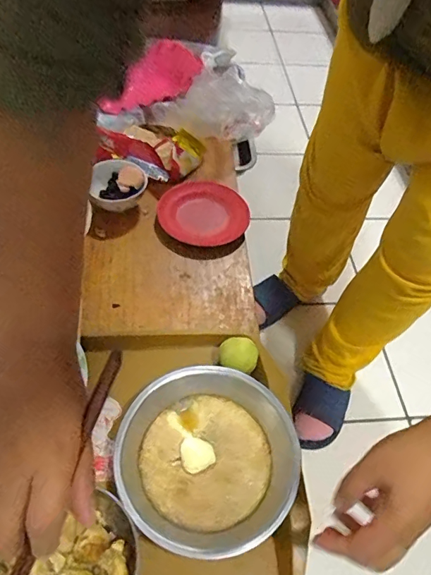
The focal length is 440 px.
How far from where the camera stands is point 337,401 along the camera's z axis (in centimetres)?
94.5

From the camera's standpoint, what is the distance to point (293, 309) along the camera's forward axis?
109.6 centimetres

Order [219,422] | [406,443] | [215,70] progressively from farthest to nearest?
[215,70] > [219,422] > [406,443]

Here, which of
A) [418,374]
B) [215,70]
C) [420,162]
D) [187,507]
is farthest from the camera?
[418,374]

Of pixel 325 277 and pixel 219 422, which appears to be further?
pixel 325 277

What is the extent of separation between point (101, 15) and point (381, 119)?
1.511ft

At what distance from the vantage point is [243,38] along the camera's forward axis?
2115 mm

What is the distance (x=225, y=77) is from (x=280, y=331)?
577 millimetres

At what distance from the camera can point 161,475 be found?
1.525 feet

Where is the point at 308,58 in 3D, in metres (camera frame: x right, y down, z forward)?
(0.459, -1.126, 2.189)

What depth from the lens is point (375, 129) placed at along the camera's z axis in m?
0.623

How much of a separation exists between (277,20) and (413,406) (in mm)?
1882

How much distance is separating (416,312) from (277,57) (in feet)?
5.961

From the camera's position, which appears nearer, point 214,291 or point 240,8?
point 214,291

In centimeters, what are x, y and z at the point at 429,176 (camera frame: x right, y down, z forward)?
(28.9, -15.1, 59.9)

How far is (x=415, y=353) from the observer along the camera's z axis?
3.909ft

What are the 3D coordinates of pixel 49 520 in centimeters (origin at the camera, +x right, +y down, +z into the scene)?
(-9.5, 13.3, 25.3)

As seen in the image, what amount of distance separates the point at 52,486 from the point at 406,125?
58.4cm

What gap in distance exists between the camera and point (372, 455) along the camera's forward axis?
0.363 metres

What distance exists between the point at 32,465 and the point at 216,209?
540 millimetres

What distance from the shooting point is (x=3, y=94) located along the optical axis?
0.268 metres

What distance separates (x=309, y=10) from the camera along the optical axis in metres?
2.143

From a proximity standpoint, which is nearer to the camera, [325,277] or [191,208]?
[191,208]
